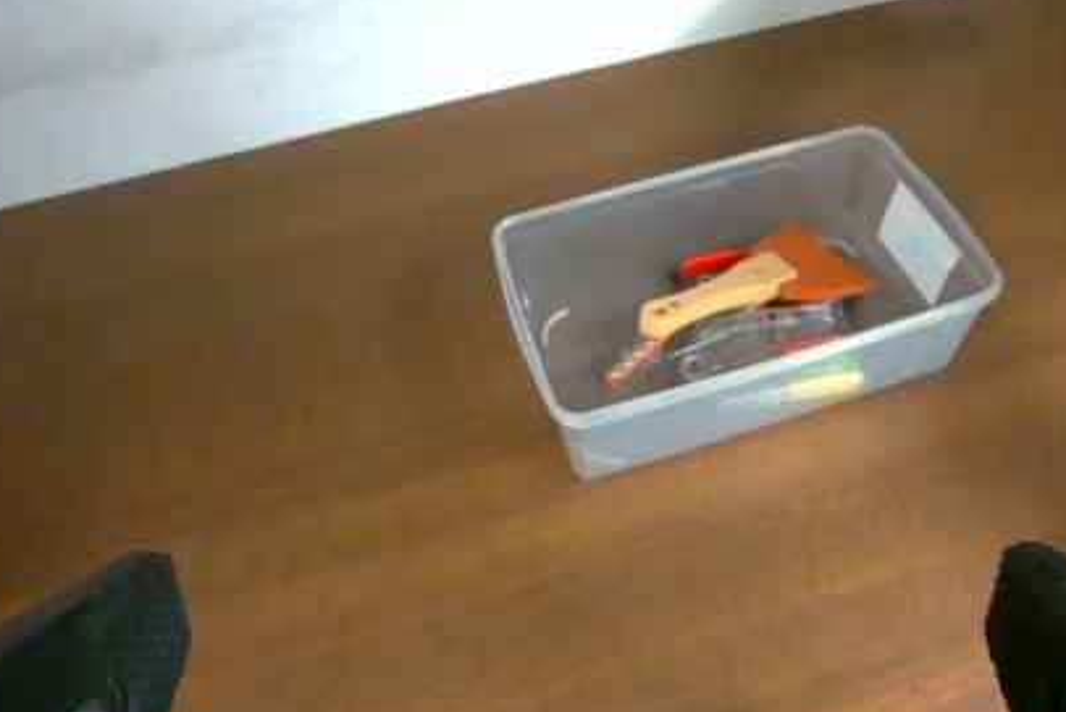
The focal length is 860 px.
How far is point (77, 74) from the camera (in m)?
0.748
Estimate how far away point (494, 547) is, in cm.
56.5
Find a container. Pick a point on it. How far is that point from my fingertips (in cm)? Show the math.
Where the fingertips would meet: at (583, 593), depth ≈ 9.5 cm
Container: at (594, 248), depth ≈ 66.3 cm
Forward = object depth - fingertip depth = 66.3 - 9.5 = 56.8 cm
Right of the fingertips ≈ 0.3 cm
Down from the fingertips ≈ -6.7 cm
Distance = √(forward² + right² + down²) = √(56.8² + 0.3² + (-6.7)²) = 57.2 cm
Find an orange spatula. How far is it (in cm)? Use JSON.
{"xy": [791, 271], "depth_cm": 64.8}
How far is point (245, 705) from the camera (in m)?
0.508
